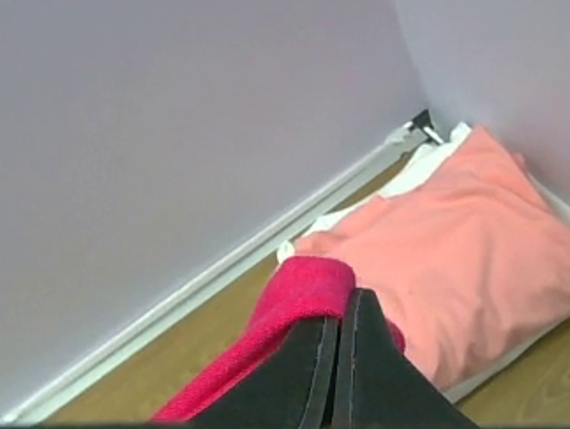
**From where the camera is, is pixel [140, 97] the more distant one compared to pixel [336, 318]?**
Yep.

**Between pixel [380, 149] and pixel [103, 369], how far is it, in mm? Roughly is fine.**
I'd say 372 millimetres.

**How far back from the lens is pixel [200, 353], in mm? Roughly is fine.**
That's 692 millimetres.

**What distance separates pixel [380, 149] from the camera, in mm? Roughly is fine.**
767 millimetres from the camera.

**Pixel [103, 369] — depth, in mm? Roughly is fine.**
Depth: 732 millimetres.

**Give the depth of pixel [225, 332] relative to the camera. [mm] Roughly is fine.**
Roughly 697 millimetres from the viewpoint.

**Where along the depth axis is pixel [217, 212], counting from the camera, in mm? Roughly is fine.**
About 724 millimetres.

